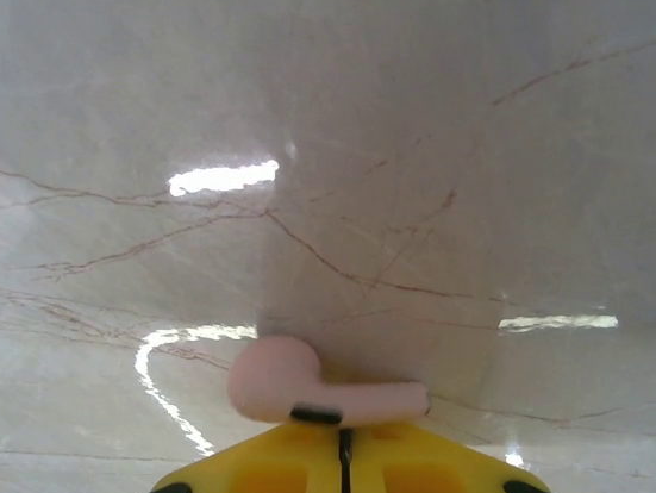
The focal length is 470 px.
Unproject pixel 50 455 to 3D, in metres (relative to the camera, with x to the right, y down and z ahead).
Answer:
(-0.074, 0.056, 0.124)

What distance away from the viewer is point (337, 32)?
0.047m

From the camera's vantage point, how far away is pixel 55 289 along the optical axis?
0.080m

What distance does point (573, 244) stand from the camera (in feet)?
0.189

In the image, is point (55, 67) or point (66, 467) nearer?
point (55, 67)

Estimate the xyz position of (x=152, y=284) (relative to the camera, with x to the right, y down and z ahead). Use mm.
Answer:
(-28, 6, 75)

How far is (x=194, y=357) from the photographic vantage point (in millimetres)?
86

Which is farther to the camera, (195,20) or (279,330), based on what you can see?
(279,330)

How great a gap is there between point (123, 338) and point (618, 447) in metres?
0.092

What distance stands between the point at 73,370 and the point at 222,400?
3.2 centimetres

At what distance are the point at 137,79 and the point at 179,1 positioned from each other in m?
0.011

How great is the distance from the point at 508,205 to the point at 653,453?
0.060 metres

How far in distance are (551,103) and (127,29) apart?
4.6 centimetres

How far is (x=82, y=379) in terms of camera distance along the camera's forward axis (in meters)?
0.097

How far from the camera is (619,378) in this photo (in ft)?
0.232

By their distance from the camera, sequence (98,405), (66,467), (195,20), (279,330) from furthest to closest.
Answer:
(66,467)
(98,405)
(279,330)
(195,20)

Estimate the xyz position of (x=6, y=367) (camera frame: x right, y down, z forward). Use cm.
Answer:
(-6.8, 2.6, 9.9)

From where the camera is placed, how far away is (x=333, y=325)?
0.074 m

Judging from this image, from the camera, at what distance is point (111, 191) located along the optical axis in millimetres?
65

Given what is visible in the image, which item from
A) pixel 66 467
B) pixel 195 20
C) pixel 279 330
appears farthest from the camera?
pixel 66 467

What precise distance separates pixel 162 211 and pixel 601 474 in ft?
0.305

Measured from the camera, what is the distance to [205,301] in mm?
76
